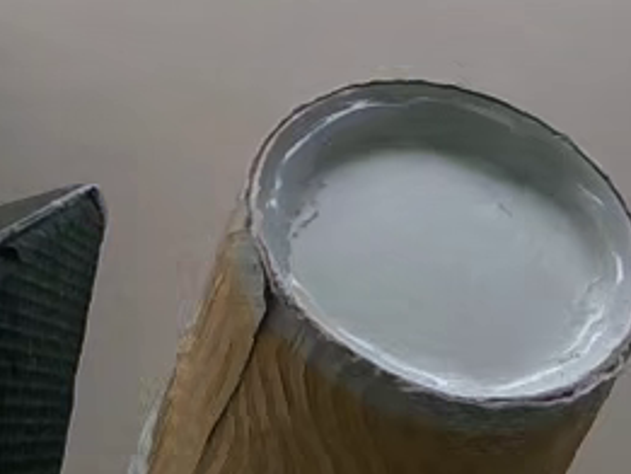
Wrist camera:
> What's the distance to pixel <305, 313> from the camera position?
As far as I can tell, pixel <305, 313> is 11.3 cm from the camera.
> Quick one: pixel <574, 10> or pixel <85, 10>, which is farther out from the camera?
Of pixel <85, 10> and pixel <574, 10>, the one sitting further away is pixel <574, 10>.
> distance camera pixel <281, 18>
From where the picture was taken, pixel <281, 18> is about 27.6 cm away.
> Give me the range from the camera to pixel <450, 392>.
The camera's distance to pixel <450, 392> comes out to 11.1 cm.
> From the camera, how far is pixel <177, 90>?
The camera's distance to pixel <177, 90> comes out to 24.5 cm.
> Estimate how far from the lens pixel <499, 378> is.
As far as I can tell, pixel <499, 378> is 11.5 cm from the camera.
